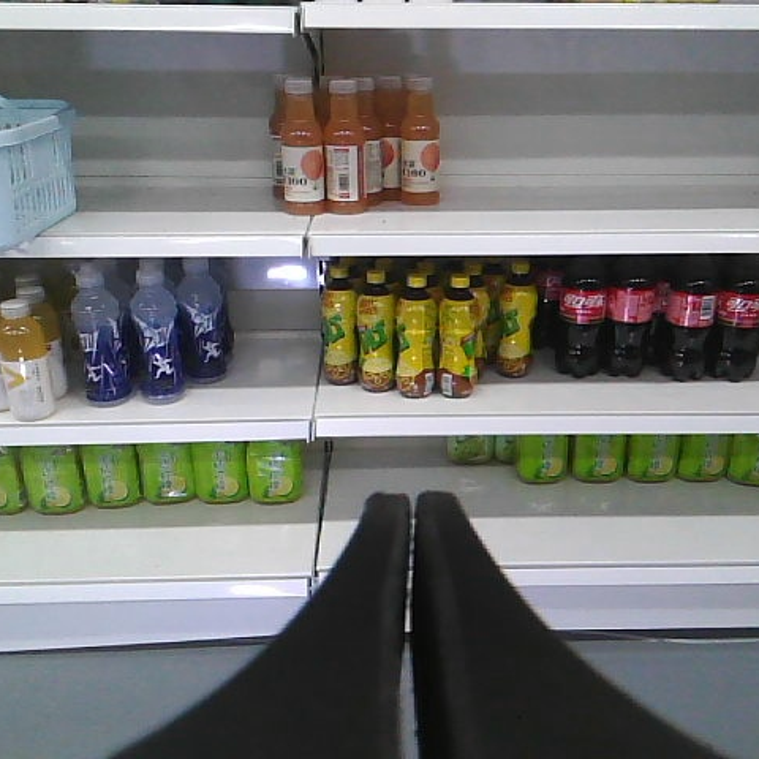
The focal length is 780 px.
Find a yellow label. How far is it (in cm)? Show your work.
Pixel: (517, 301)
Edge pixels: (516, 358), (519, 287)
Size in pixels = sqrt((519 - 516)^2 + (358 - 287)^2) = 71 px
Real size: about 12.9 cm
Distance = focal length * real size / size in pixels = 780 * 12.9 / 71 = 141.7 cm
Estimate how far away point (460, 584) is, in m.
0.089
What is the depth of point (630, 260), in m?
1.330
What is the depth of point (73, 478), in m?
1.427
